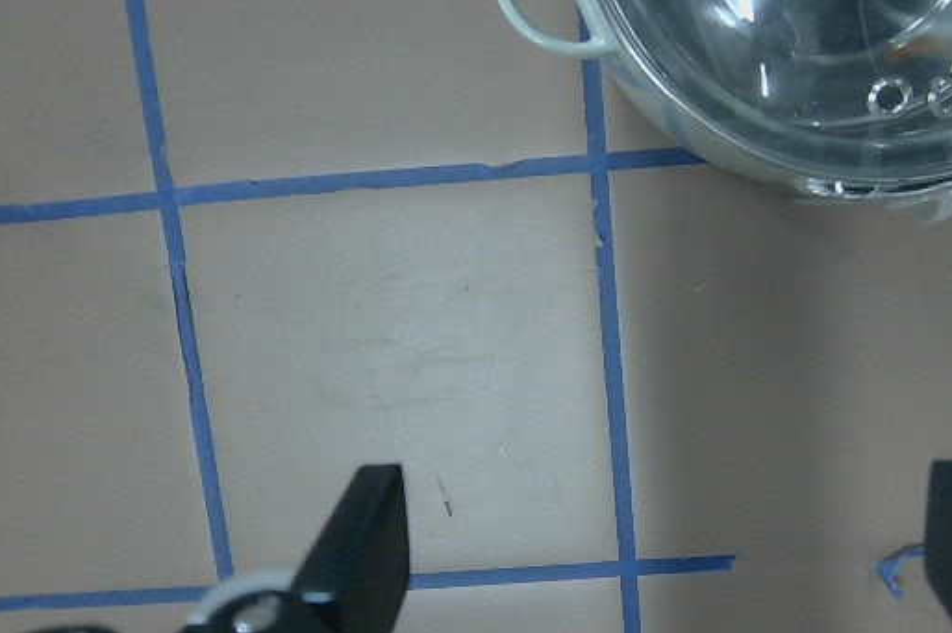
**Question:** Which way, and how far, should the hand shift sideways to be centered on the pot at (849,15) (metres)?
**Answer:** right: 0.098

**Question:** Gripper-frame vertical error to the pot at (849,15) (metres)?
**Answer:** up: 0.107

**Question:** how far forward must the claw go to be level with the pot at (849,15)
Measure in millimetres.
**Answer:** 276

